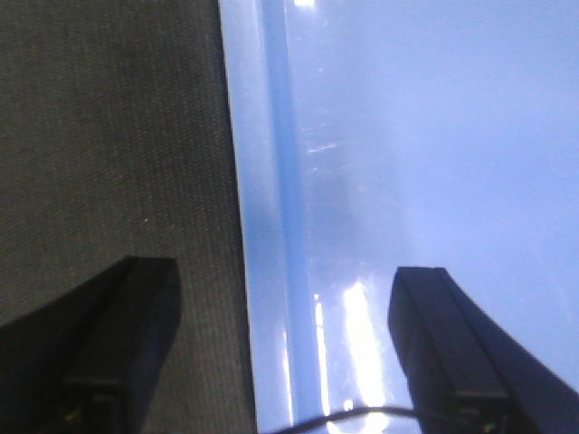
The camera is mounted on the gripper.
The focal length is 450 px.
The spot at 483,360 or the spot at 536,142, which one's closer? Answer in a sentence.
Of the two, the spot at 536,142 and the spot at 483,360, the one nearest the camera is the spot at 483,360.

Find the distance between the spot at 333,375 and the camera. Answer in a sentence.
The range from the camera to the spot at 333,375 is 8.1 in.

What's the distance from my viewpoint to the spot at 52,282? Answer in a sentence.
The photo places the spot at 52,282 at a depth of 7.8 in.

